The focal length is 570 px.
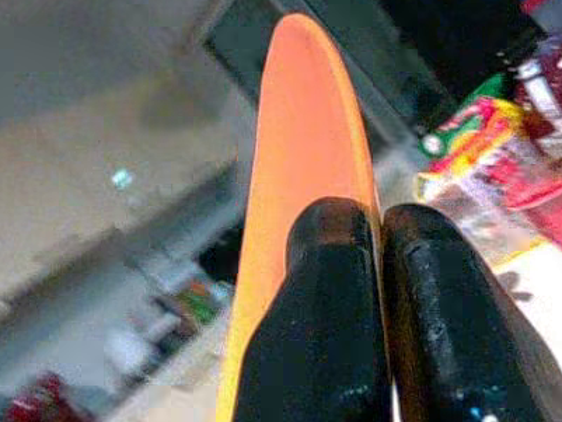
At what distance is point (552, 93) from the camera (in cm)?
50.7

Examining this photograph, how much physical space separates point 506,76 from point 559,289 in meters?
0.278

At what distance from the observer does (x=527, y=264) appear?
0.600 meters

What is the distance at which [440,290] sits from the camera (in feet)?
0.220

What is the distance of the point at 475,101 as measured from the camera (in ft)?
2.206

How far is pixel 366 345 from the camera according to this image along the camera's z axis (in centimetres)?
6.3

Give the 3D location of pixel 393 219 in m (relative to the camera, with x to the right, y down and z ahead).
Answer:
(0.018, 0.001, 0.092)

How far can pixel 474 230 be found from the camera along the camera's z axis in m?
0.617

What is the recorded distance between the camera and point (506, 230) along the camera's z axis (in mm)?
595

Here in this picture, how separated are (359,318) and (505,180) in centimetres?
55.7

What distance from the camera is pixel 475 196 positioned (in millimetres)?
600

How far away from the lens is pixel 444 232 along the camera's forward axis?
0.080m

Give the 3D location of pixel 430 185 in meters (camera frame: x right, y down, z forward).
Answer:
(0.174, -0.029, 0.652)

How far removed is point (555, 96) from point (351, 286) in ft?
1.684

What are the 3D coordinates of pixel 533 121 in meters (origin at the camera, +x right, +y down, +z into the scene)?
(0.252, -0.089, 0.548)
